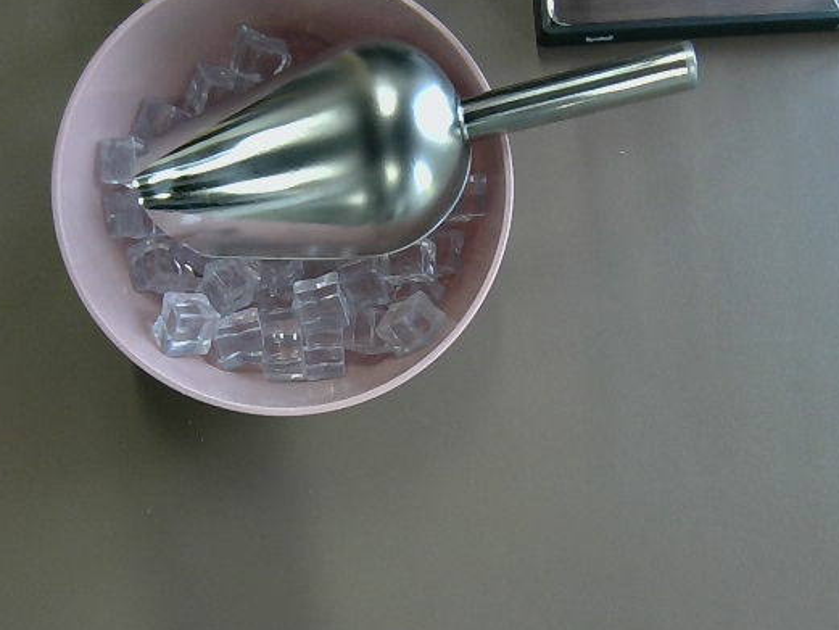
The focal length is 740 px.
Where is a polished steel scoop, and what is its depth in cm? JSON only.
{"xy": [345, 160], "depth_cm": 31.1}
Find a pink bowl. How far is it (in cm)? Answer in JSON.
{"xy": [184, 29], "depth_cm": 34.5}
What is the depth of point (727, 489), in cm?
42.3
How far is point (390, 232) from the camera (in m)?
0.329
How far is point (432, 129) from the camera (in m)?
0.307
